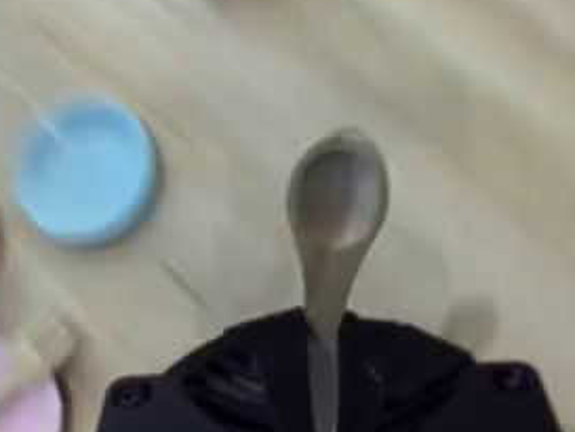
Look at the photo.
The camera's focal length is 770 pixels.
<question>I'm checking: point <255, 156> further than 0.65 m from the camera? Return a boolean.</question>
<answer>false</answer>
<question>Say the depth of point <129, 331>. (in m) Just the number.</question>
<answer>0.403</answer>
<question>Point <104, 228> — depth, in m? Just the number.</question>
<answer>0.410</answer>
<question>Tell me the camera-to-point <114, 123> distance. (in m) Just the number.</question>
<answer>0.429</answer>
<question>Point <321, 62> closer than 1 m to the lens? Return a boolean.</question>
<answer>true</answer>
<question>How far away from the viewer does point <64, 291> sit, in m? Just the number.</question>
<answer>0.416</answer>
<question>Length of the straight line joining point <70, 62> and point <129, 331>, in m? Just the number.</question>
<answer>0.164</answer>
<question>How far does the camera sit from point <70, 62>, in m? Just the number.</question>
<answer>0.455</answer>
